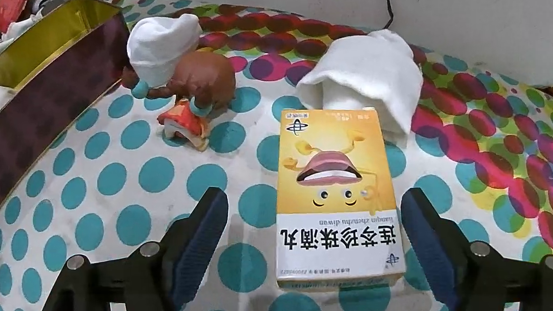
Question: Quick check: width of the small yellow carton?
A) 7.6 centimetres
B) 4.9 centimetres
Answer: B)

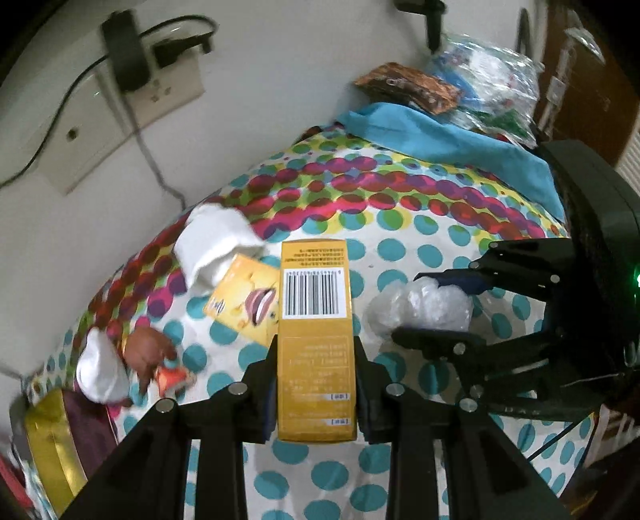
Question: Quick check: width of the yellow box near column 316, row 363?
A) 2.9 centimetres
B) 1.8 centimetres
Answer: A)

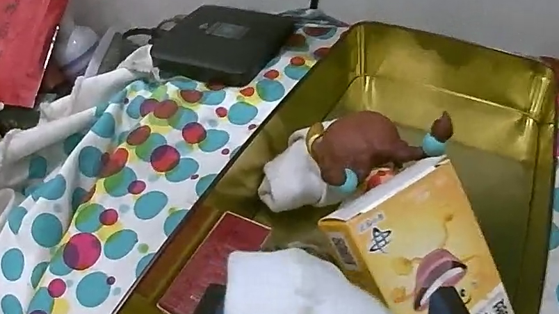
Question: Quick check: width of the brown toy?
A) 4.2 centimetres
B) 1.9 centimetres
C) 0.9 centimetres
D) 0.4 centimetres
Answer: A)

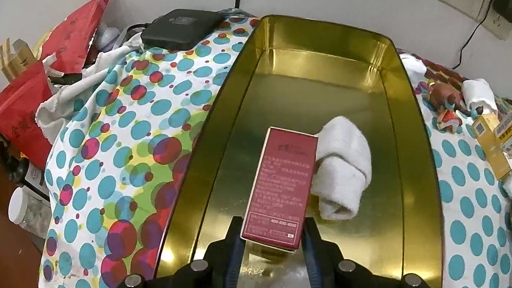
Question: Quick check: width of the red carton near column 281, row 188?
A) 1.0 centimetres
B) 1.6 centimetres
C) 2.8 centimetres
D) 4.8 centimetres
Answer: C)

